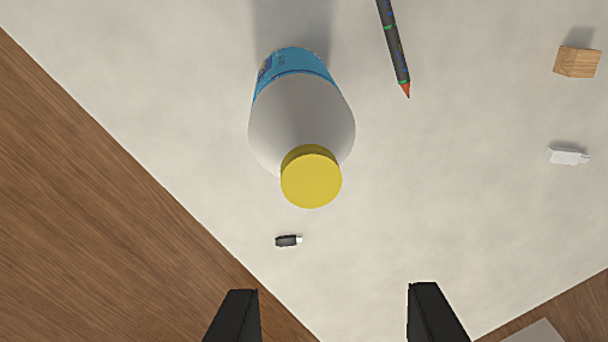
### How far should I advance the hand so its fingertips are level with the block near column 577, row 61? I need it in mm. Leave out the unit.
287

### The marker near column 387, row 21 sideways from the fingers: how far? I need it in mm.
right by 56

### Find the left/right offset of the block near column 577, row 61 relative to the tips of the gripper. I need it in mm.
right by 254

